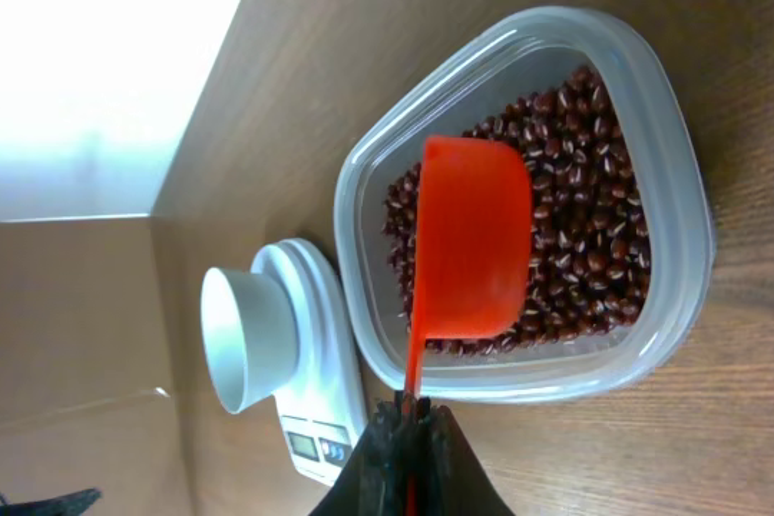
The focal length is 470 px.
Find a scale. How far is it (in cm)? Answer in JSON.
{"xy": [313, 380], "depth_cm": 37.0}
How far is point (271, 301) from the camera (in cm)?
36.2
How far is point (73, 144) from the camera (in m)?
0.74
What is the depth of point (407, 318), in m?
0.23
